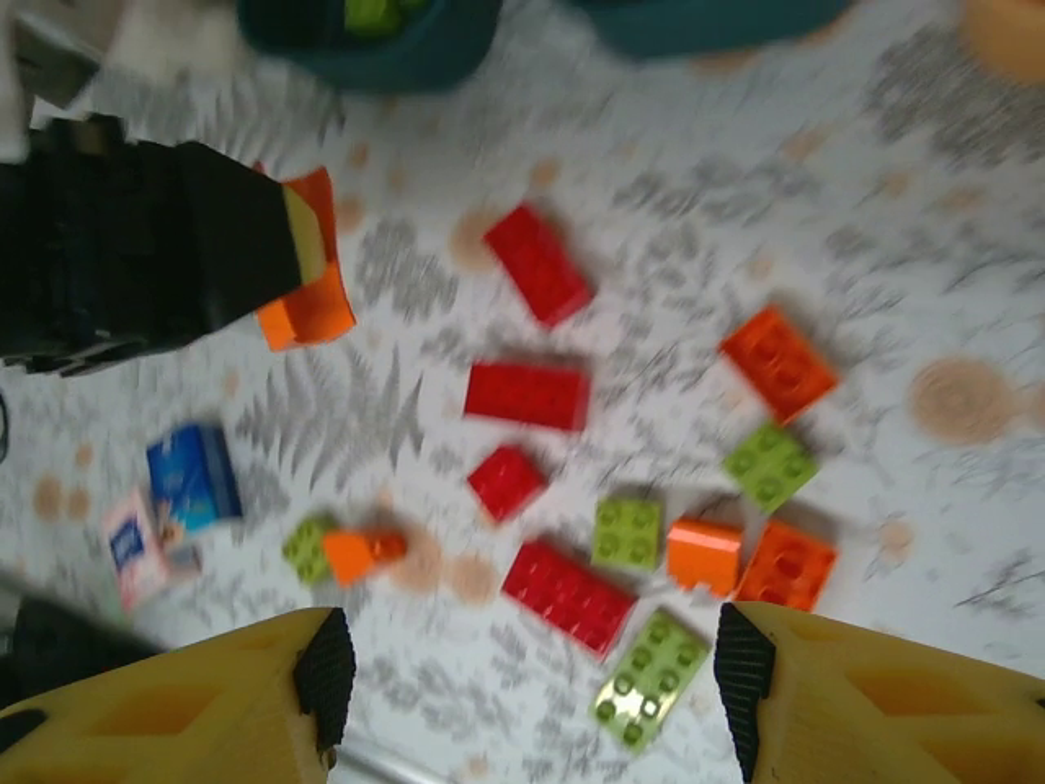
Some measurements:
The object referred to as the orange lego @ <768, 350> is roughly five centimetres long.
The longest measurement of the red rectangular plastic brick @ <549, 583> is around six centimetres.
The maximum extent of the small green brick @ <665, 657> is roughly six centimetres.
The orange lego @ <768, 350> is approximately three centimetres in width.
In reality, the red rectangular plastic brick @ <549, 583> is three centimetres wide.
